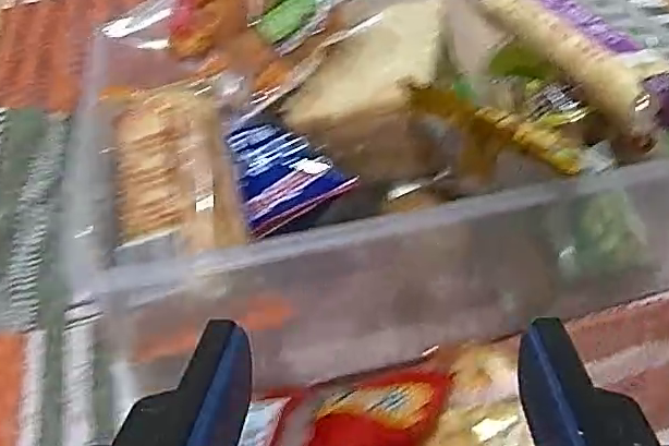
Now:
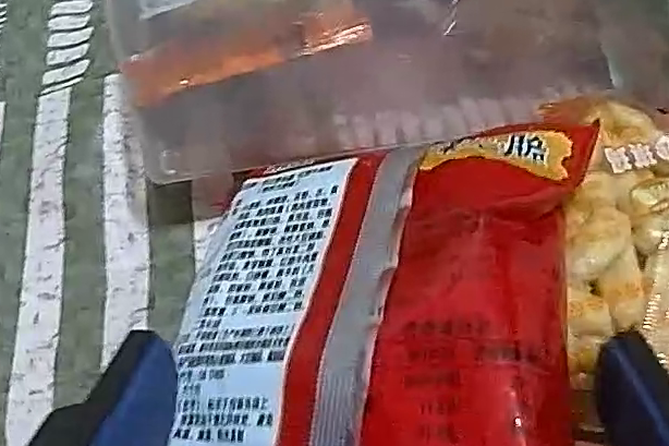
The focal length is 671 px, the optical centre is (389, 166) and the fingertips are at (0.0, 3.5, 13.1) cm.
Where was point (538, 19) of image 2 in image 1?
[435, 276]
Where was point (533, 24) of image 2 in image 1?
[431, 280]
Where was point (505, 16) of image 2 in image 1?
[407, 278]
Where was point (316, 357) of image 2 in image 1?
out of view
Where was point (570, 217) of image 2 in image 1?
out of view
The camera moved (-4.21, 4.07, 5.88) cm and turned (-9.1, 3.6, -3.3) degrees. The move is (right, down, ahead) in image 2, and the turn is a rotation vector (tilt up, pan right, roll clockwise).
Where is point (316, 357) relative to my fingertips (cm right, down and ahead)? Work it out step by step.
In image 1: out of view, so can't triangulate
Estimated depth ≈ 10.0 cm
Right of the camera ≈ -1.1 cm
Down from the camera ≈ 3.0 cm
Offset = (right, down, depth) - fingertips = (-1.1, 3.0, 10.0) - (0.0, 3.5, 13.1) = (-1.1, -0.5, -3.1) cm
Between the fingers? maybe
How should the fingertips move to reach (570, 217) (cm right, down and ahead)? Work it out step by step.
In image 1: out of view, so can't triangulate
Estimated depth ≈ 13.6 cm
Right of the camera = (x - centre x) * depth / focal length = (570 - 389) * 13.6 / 671 = 3.7 cm
Down from the camera = (y - centre y) * depth / focal length = (217 - 166) * 13.6 / 671 = 1.0 cm
Offset = (right, down, depth) - fingertips = (3.7, 1.0, 13.6) - (0.0, 3.5, 13.1) = (3.7, -2.5, 0.5) cm
Between the fingers? no
